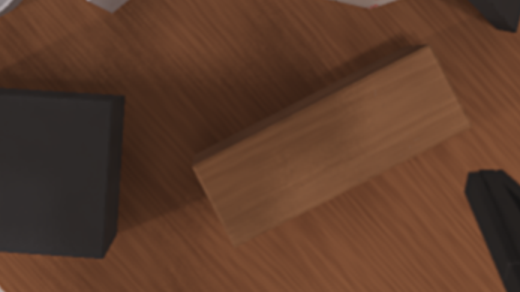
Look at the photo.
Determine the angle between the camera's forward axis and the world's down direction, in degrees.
6°
